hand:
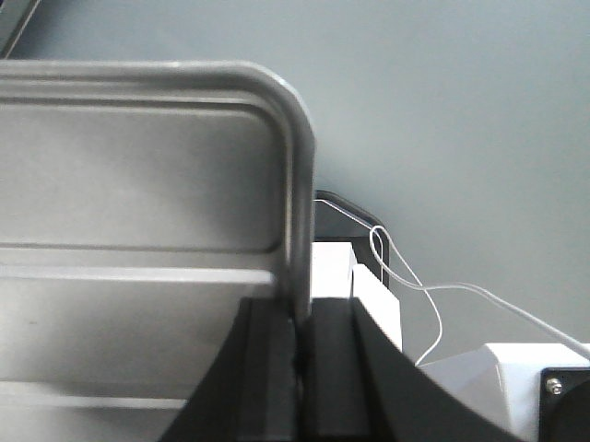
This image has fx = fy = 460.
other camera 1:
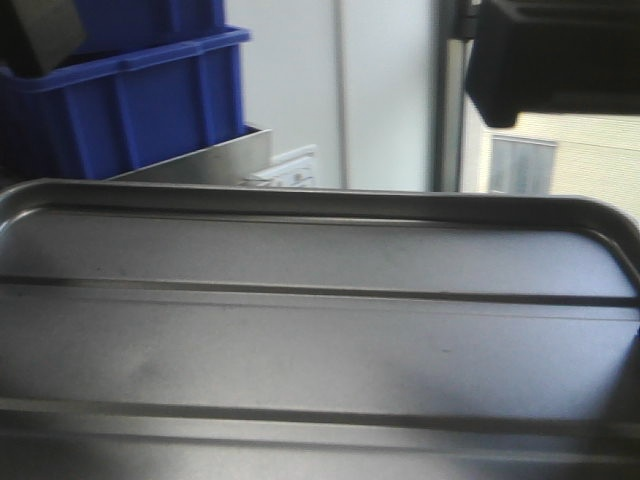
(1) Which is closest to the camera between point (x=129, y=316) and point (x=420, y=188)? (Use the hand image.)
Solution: point (x=129, y=316)
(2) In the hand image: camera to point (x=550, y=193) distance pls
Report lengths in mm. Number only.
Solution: 1063
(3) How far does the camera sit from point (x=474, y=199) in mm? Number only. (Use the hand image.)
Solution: 1029
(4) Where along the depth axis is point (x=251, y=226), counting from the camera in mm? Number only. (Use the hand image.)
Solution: 116
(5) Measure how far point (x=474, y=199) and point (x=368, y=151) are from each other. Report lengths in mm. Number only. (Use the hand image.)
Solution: 264
